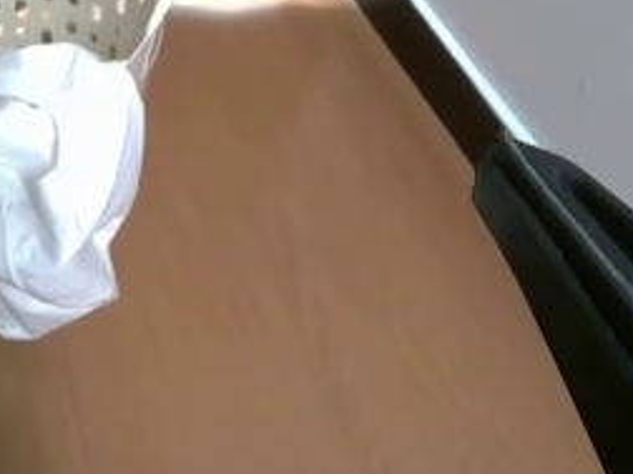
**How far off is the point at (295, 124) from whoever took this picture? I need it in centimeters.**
117 cm.

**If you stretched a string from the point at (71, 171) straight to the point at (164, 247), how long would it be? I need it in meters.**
0.40 m.

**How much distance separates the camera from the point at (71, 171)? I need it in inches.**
23 in.

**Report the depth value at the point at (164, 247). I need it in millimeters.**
976 mm.

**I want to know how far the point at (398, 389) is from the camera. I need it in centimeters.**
93 cm.

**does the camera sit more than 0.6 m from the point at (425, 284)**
Yes.

